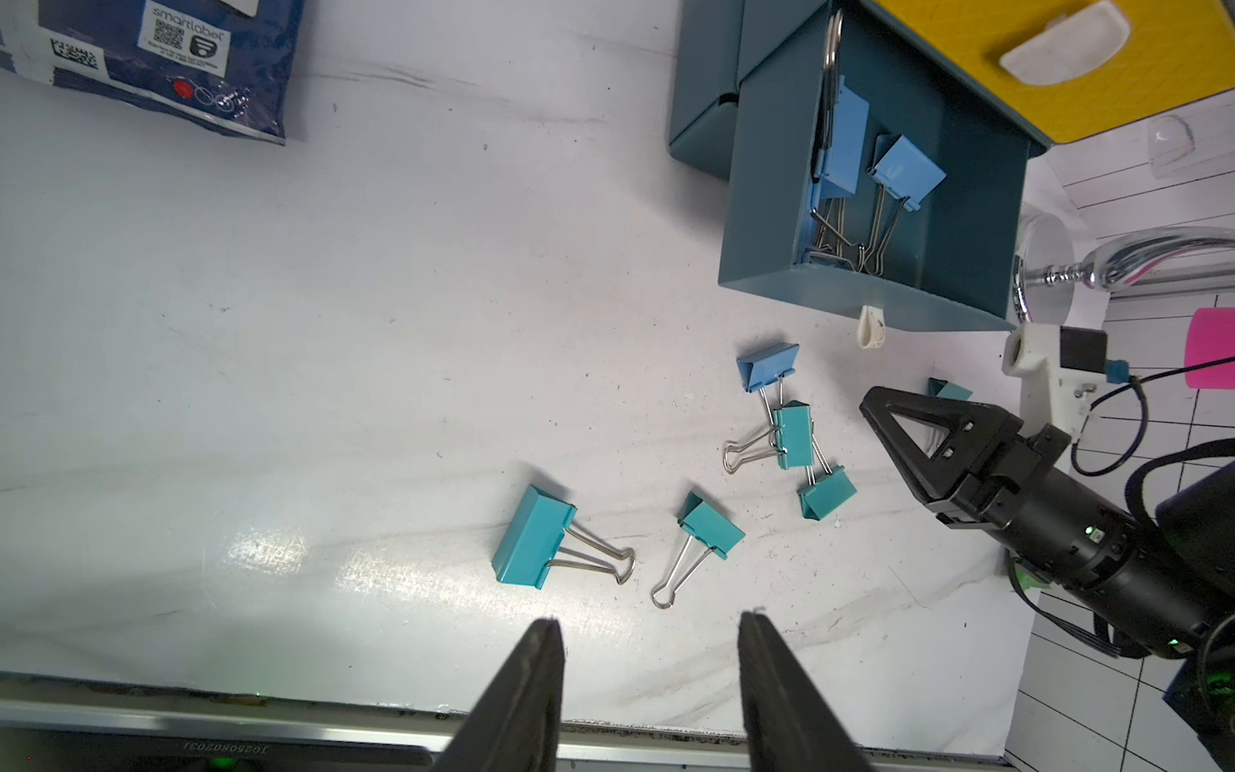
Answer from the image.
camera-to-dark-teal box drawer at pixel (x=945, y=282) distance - 30.6 cm
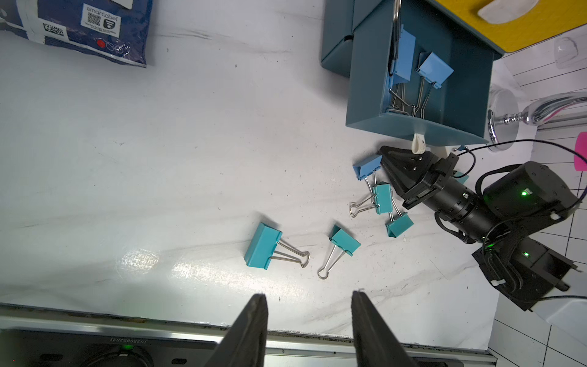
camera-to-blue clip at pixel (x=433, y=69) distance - 28.7 cm
